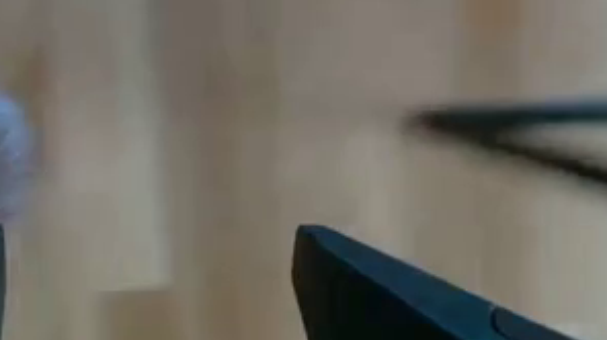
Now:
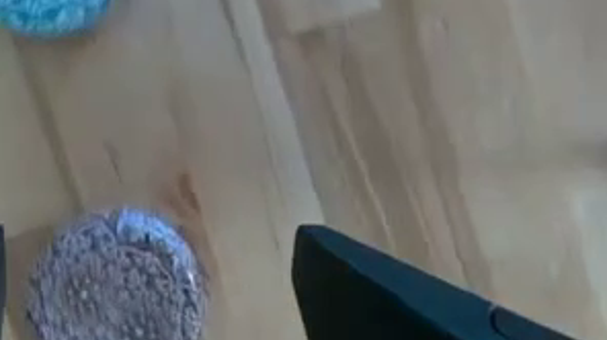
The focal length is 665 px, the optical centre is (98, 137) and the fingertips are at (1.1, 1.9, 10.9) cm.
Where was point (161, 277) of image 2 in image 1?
out of view
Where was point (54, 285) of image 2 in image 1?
out of view
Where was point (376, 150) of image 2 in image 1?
[211, 78]
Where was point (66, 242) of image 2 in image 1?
out of view
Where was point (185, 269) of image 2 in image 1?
[19, 144]
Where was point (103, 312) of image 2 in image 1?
out of view
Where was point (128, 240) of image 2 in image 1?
out of view
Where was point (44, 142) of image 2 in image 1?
out of view
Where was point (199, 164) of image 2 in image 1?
[52, 59]
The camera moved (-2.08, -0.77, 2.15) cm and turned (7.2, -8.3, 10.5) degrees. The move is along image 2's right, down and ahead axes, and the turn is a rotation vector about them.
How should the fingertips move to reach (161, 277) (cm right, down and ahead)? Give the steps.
Match in image 1: out of view, so can't triangulate
Depth by eye ≈ 22.4 cm
Right of the camera = (x - centre x) * depth / focal length = (161 - 98) * 22.4 / 665 = 2.1 cm
Down from the camera = (y - centre y) * depth / focal length = (277 - 137) * 22.4 / 665 = 4.7 cm
Offset = (right, down, depth) - fingertips = (2.1, 4.7, 22.4) - (1.1, 1.9, 10.9) = (1.0, 2.8, 11.5) cm
Between the fingers? no
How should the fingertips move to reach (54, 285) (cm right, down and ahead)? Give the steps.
Match in image 1: out of view, so can't triangulate
Depth by eye ≈ 22.7 cm
Right of the camera = (x - centre x) * depth / focal length = (54 - 98) * 22.7 / 665 = -1.5 cm
Down from the camera = (y - centre y) * depth / focal length = (285 - 137) * 22.7 / 665 = 5.1 cm
Offset = (right, down, depth) - fingertips = (-1.5, 5.1, 22.7) - (1.1, 1.9, 10.9) = (-2.6, 3.2, 11.8) cm
Between the fingers? no
